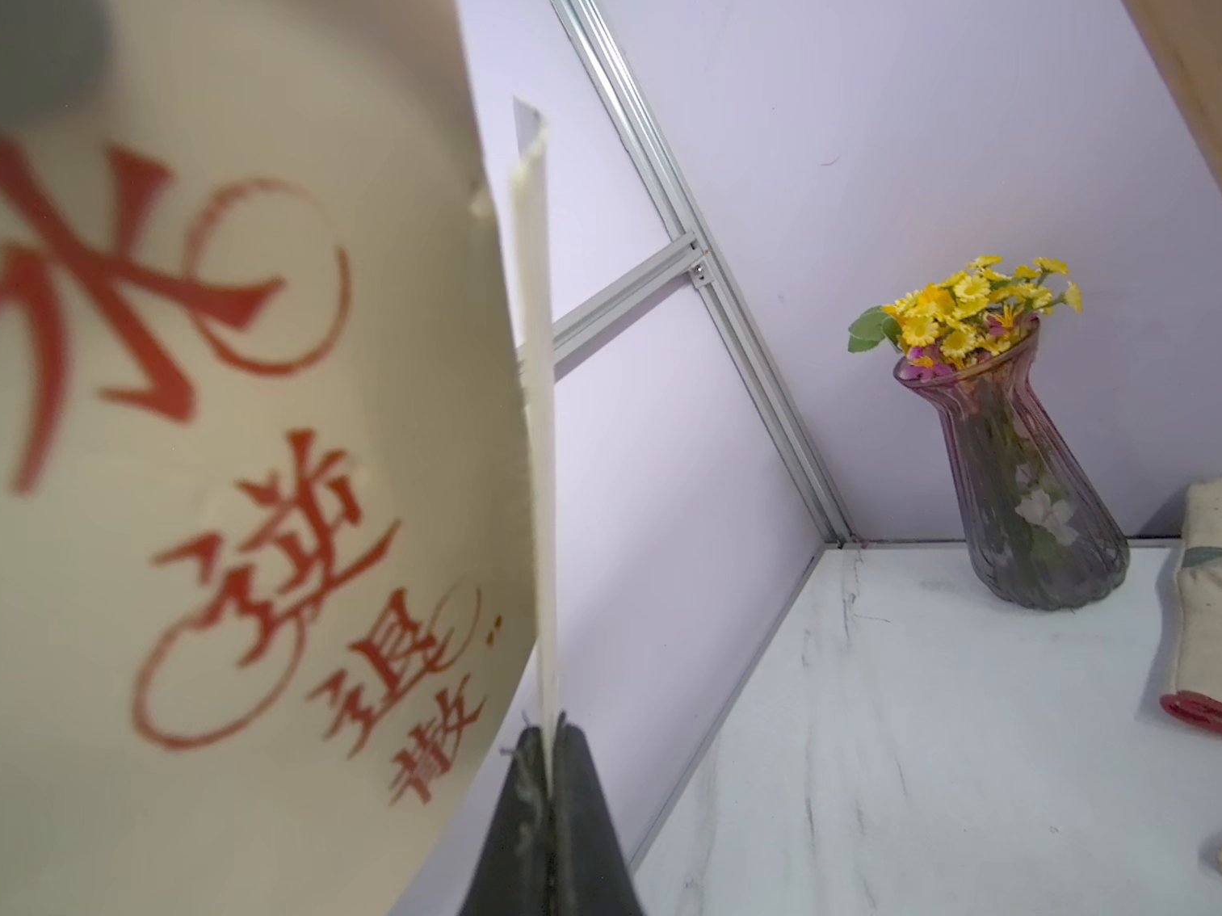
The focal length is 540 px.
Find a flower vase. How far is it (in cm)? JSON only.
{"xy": [1047, 539], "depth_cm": 42.5}
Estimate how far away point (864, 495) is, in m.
0.661
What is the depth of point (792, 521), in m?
0.679
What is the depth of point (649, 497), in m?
0.559
